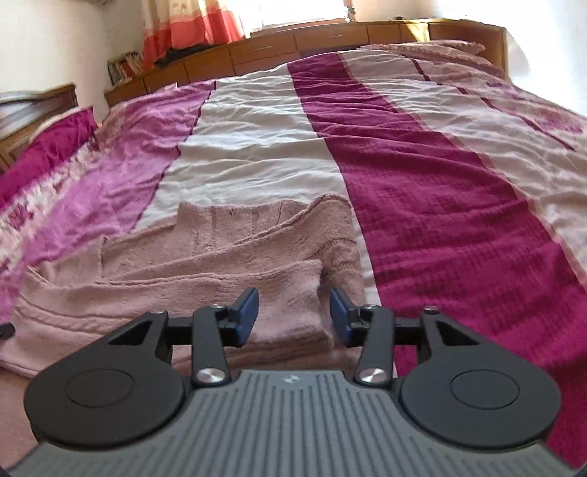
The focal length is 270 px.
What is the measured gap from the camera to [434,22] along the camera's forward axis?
1.454 m

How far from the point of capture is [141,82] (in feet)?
6.031

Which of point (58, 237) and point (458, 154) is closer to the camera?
point (458, 154)

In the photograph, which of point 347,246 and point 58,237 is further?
point 58,237

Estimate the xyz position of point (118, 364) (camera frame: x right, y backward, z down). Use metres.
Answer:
(-0.044, -0.052, 0.034)

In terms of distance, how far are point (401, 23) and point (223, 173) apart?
2319 mm

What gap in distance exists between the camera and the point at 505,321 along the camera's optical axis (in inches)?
5.39

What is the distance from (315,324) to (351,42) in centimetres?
239.9

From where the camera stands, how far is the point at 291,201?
27.9cm

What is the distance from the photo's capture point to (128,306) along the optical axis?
0.198 m

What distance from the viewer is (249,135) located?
1.684ft

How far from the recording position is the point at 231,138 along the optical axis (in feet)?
1.685

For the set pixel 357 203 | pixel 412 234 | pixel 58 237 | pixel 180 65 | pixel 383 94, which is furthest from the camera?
pixel 180 65

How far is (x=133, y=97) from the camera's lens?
6.177ft

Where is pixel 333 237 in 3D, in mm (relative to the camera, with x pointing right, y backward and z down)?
(30, -205, 7)

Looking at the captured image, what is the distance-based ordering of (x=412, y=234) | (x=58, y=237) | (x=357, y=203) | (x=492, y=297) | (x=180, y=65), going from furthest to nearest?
(x=180, y=65)
(x=58, y=237)
(x=357, y=203)
(x=412, y=234)
(x=492, y=297)

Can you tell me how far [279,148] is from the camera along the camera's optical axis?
41.2cm

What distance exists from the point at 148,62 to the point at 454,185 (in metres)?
2.597

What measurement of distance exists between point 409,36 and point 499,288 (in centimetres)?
242.4

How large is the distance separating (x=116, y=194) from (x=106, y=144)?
2.222 feet

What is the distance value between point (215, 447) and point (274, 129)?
1.747ft

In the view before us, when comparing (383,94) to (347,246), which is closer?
(347,246)

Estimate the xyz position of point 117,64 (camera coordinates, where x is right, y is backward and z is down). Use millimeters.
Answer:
(-1670, -1846, -1553)
